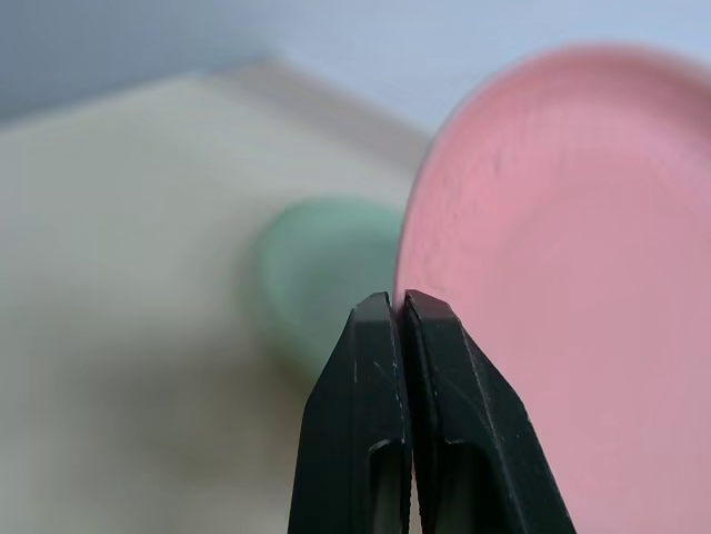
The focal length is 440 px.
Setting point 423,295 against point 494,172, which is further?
point 494,172

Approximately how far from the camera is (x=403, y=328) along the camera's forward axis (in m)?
0.089

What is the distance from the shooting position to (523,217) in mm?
138

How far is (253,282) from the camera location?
0.264m

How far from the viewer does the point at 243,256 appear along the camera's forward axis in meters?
0.277

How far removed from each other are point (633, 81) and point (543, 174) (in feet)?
0.171

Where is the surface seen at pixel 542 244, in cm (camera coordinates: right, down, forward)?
(6.0, -0.8, 14.0)

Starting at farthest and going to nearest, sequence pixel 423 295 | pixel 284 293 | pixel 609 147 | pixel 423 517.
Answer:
pixel 284 293 → pixel 609 147 → pixel 423 295 → pixel 423 517

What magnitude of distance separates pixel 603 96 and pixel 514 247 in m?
0.069

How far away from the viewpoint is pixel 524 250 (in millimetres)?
137

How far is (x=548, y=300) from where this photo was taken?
0.136 m

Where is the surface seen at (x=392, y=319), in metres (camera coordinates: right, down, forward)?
(0.007, 0.009, 0.081)

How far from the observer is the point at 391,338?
0.076 m

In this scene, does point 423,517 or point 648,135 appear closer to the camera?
point 423,517

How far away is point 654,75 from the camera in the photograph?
154mm

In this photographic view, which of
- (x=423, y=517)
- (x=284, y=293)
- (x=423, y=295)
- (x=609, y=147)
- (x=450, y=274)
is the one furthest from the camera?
(x=284, y=293)

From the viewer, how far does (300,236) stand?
12.45 inches

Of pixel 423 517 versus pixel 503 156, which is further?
pixel 503 156

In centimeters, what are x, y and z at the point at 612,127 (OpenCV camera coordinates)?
(9.2, -5.1, 15.6)

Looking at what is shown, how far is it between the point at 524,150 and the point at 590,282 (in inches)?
1.90

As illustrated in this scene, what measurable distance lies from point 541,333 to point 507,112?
0.227 ft

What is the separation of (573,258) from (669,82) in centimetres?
7.7
